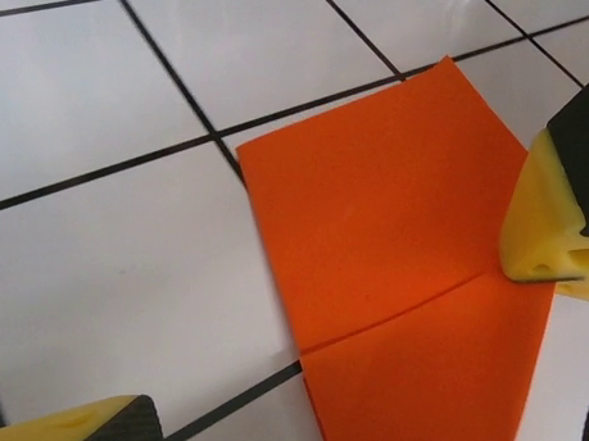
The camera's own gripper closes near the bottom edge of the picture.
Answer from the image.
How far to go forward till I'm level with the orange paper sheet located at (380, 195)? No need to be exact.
The orange paper sheet located at (380, 195) is 123 mm ahead.
